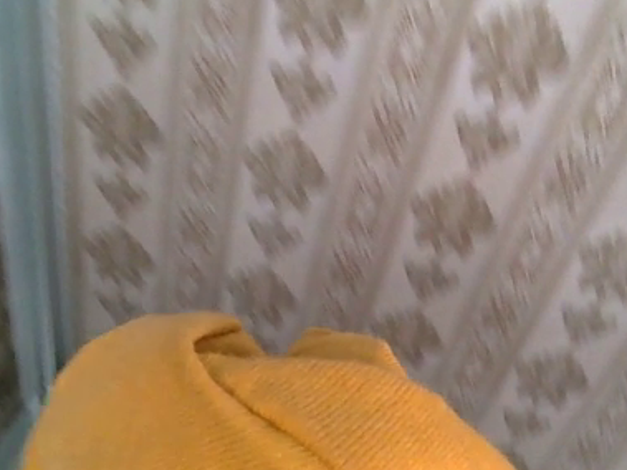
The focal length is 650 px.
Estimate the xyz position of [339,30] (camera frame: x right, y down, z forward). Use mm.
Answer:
(18, -143, 471)

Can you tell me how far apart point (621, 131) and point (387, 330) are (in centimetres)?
25.8

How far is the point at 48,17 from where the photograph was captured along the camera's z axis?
1.648ft

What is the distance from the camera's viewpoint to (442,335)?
0.591 m

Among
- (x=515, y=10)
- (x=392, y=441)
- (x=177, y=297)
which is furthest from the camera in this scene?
(x=177, y=297)

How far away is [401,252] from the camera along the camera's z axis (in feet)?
1.824

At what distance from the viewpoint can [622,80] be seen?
0.450 m

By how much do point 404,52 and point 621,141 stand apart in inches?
6.64

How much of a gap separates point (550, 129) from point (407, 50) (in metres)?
0.118

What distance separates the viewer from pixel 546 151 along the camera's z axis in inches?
19.14

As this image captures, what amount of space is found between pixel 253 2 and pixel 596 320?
1.247 ft

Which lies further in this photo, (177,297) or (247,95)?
(177,297)

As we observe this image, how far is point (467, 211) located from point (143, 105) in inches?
10.81

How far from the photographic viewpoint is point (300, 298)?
0.603m

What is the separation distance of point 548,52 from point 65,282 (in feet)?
1.583

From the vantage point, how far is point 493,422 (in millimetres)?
635

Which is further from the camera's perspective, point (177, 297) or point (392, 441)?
point (177, 297)

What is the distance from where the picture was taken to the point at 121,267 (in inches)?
24.55

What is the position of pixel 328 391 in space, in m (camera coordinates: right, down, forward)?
(0.002, 0.020, 0.079)

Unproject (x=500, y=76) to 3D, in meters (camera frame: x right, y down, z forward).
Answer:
(0.131, -0.110, 0.466)

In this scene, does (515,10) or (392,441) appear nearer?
(392,441)

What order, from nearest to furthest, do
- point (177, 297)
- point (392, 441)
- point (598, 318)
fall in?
point (392, 441) < point (598, 318) < point (177, 297)

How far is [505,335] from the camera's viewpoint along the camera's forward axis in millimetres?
578
